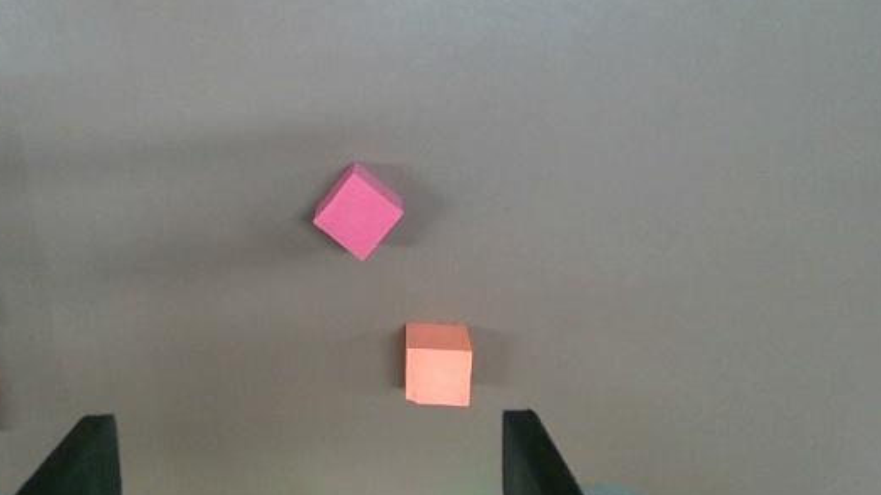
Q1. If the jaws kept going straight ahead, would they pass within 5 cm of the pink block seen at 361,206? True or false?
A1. True.

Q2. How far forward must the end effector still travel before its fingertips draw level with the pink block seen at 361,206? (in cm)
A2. 42.7

